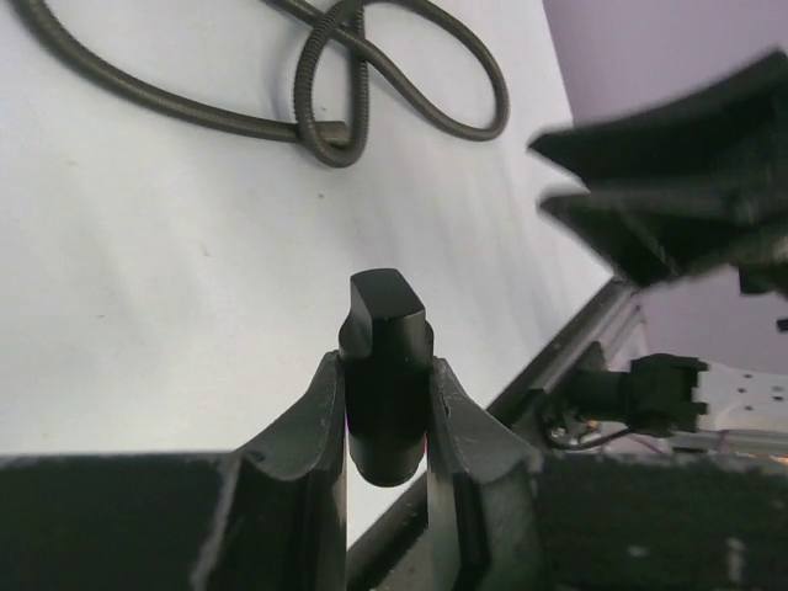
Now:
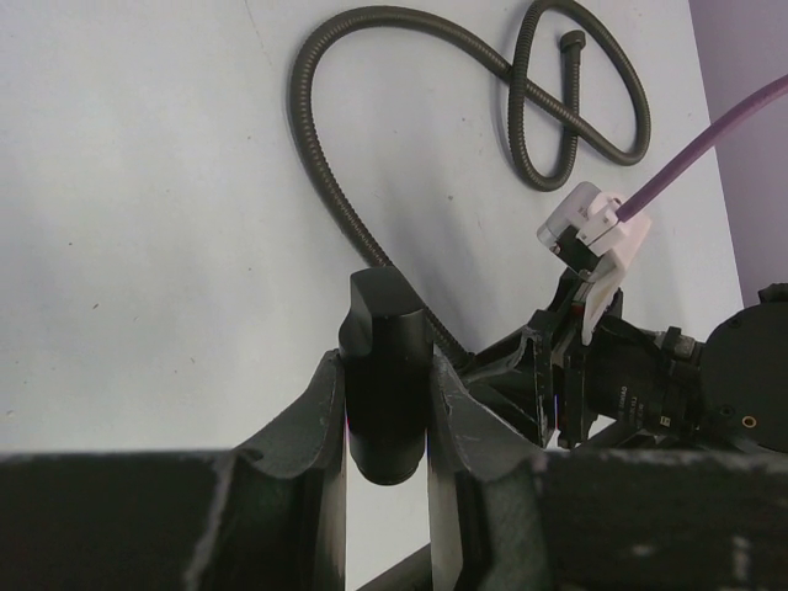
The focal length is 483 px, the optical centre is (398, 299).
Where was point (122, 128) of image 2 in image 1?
out of view
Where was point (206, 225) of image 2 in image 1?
[34, 273]
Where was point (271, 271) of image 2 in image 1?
[128, 310]
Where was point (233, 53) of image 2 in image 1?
[28, 58]
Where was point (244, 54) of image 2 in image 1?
[44, 58]
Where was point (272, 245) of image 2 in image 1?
[125, 281]
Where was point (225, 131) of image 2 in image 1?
[38, 156]
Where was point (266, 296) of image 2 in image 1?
[127, 338]
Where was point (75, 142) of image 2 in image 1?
out of view
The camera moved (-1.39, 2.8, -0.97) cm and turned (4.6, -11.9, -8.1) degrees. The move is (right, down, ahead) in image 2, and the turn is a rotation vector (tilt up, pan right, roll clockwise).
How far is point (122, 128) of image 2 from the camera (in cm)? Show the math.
In image 1: out of view, so can't triangulate
Estimated depth ~ 25.4 cm
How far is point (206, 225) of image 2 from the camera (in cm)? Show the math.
In image 1: (34, 273)
Lens distortion: small
With the camera's turn undone = (34, 273) rotated by (-4.6, 11.9, 8.1) degrees = (176, 274)
Shift in y = 274 - 225 = 49 px
Pixels from centre = 274 - 299 = -25 px
Depth = (focal length * move down - pixels from centre * move ahead) / shift = (483 * 2.8 - (-25) * (-0.97)) / 49 = (1352.4 - 24.25) / 49 = 1328.15 / 49 = 27.1 cm
